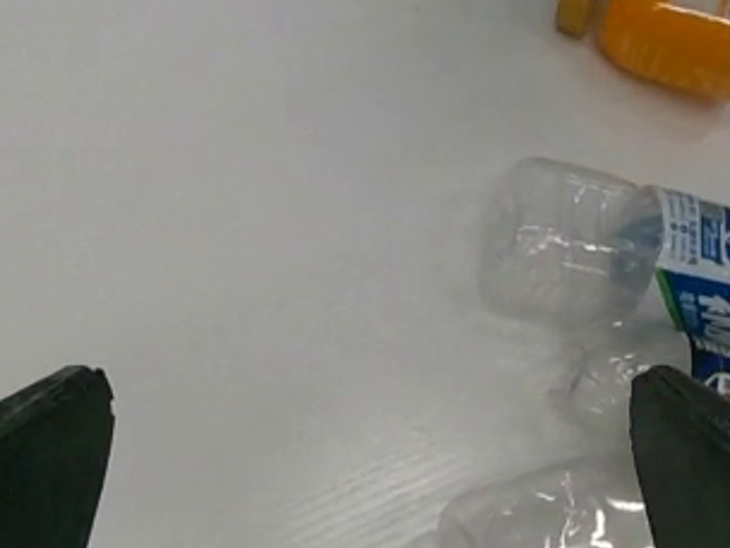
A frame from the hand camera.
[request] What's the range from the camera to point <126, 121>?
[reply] 47.0 cm
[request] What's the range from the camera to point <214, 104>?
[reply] 48.5 cm
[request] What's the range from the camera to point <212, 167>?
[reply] 46.8 cm
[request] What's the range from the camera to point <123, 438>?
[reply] 39.9 cm
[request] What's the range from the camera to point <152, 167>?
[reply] 46.1 cm
